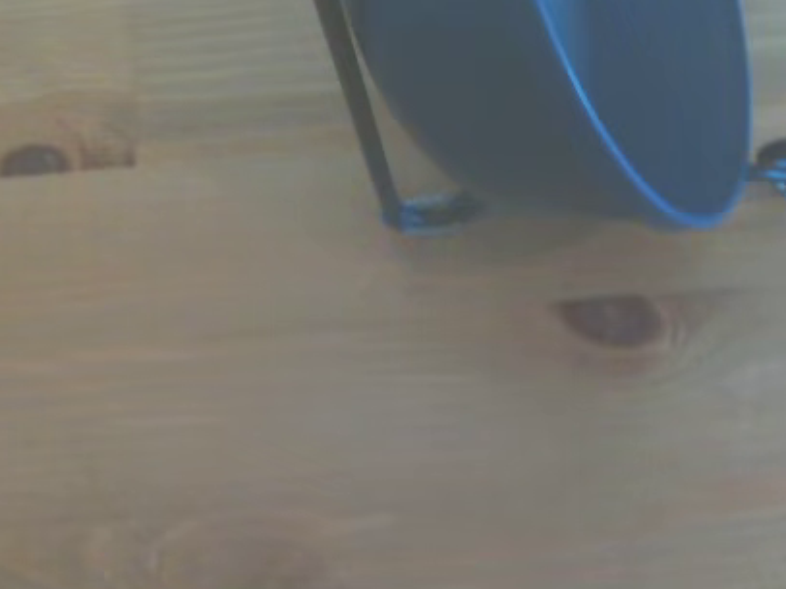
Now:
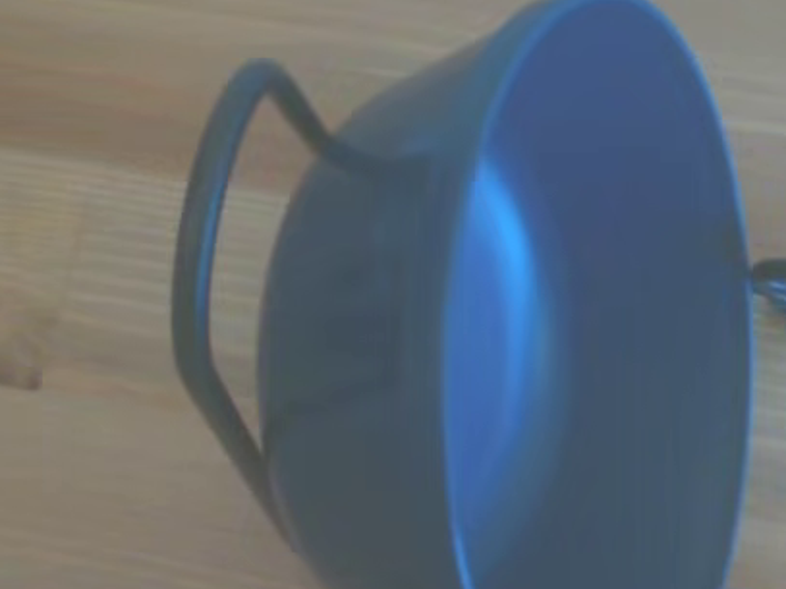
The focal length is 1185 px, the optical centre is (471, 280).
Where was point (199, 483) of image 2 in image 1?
[293, 202]
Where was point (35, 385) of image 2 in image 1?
[132, 161]
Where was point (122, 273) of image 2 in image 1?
[177, 53]
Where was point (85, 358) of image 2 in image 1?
[167, 128]
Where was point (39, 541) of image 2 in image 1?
[174, 281]
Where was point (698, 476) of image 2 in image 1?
[708, 62]
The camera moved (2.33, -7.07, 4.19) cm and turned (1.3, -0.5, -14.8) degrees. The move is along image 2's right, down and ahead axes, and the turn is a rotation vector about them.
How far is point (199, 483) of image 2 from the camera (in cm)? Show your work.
Match in image 1: (293, 202)
Lens distortion: small
Corrected for the turn = (293, 202) rotated by (-1.3, 0.5, 14.8) degrees = (326, 187)
Shift in y = 187 - 483 = -296 px
Pixels from centre = 187 - 280 = -93 px
Depth = (focal length * move down - pixels from centre * move ahead) / shift = (1185 * (-7.07) - (-93) * 4.19) / (-296) = (-8377.95 - (-389.67)) / (-296) = -7988.28 / (-296) = 27.0 cm
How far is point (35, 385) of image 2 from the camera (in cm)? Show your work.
Match in image 1: (132, 161)
Lens distortion: small
Corrected for the turn = (132, 161) rotated by (-1.3, 0.5, 14.8) degrees = (182, 107)
Shift in y = 107 - 385 = -278 px
Pixels from centre = 107 - 280 = -173 px
Depth = (focal length * move down - pixels from centre * move ahead) / shift = (1185 * (-7.07) - (-173) * 4.19) / (-278) = (-8377.95 - (-724.87)) / (-278) = -7653.08 / (-278) = 27.5 cm
